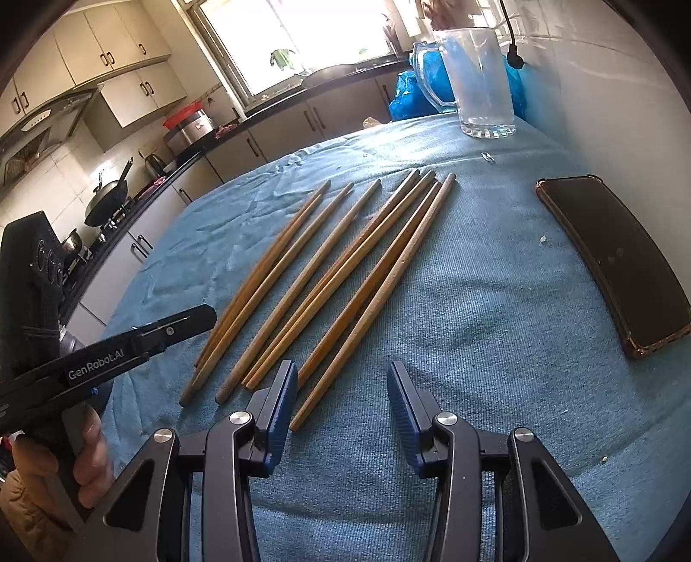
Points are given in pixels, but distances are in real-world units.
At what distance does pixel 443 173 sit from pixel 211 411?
0.927 ft

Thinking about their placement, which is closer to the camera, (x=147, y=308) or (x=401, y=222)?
(x=401, y=222)

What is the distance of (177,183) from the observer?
3.717ft

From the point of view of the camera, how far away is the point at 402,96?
0.488 meters

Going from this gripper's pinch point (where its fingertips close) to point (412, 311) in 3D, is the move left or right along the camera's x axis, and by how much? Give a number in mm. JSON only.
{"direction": "right", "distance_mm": 40}

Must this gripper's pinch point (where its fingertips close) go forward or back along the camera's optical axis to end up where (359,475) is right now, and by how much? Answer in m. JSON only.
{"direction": "back", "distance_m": 0.028}

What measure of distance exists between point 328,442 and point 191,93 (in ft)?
7.803

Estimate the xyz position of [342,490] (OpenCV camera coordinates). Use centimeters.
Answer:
(0.1, 8.8, 9.9)

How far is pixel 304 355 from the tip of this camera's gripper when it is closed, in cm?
3.6

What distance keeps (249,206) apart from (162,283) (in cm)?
16.8

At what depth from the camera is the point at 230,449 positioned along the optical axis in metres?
0.063

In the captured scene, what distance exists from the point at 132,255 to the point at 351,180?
3.627 feet

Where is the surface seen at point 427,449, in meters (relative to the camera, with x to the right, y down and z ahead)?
(0.027, 0.046, 0.069)

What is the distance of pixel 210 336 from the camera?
19.3cm

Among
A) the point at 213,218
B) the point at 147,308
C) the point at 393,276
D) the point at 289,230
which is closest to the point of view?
the point at 393,276

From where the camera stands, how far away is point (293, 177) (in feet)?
1.160

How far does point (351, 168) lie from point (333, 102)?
1112mm

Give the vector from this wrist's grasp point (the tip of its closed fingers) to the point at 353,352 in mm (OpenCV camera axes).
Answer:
(6, -7, 16)

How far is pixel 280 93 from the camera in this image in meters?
1.456

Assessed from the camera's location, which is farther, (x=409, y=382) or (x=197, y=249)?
(x=197, y=249)

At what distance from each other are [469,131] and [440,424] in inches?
13.72

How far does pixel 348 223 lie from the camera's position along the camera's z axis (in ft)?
0.718

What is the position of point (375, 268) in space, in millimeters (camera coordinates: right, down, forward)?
(23, -20, 172)

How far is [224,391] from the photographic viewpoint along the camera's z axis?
15.4cm

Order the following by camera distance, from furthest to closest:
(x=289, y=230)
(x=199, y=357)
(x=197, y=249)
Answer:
1. (x=197, y=249)
2. (x=289, y=230)
3. (x=199, y=357)

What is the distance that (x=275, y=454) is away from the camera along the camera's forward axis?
7.4 cm

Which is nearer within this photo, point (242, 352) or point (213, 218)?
point (242, 352)
